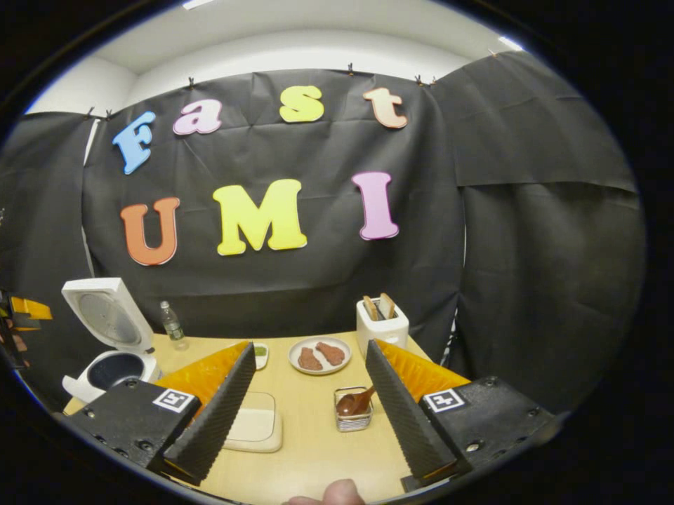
Question: Tell me the distance from the viewpoint to the surface at x=300, y=200. A rough figure will do.
Answer: 0.90m.

Question: please estimate depth for the surface at x=208, y=256
A rough figure will do.
Answer: 0.81m.

Question: In three-dimensional space, how far apart are the surface at x=397, y=260 and the surface at x=208, y=256? A rough figure will do.
Answer: 0.82m.

Question: Determine whether the surface at x=397, y=260 or the surface at x=333, y=384 is closer to the camera.
Answer: The surface at x=333, y=384.

Question: Along the viewing direction, how far away is the surface at x=170, y=268? A rough figure will do.
Answer: 0.76m.

Question: How far does the surface at x=291, y=208 lie from the point of view of this shot? A rough figure will do.
Answer: 0.89m.

Question: I want to know how far the surface at x=336, y=109 is from the camera. A rough figure will do.
Answer: 0.89m.

